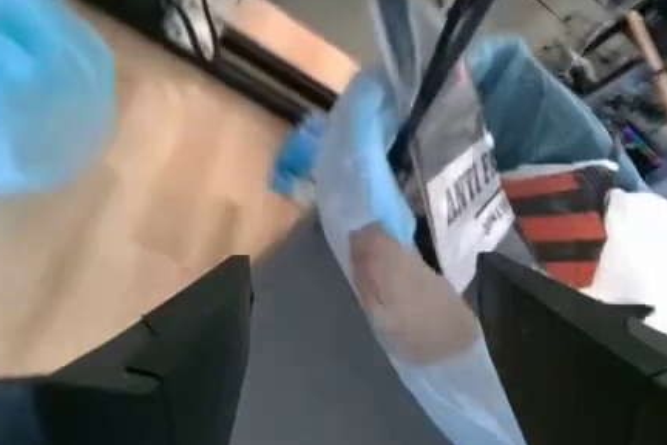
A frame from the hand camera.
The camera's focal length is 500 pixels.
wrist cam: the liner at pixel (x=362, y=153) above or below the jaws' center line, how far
The liner at pixel (x=362, y=153) is 1.4 cm up.
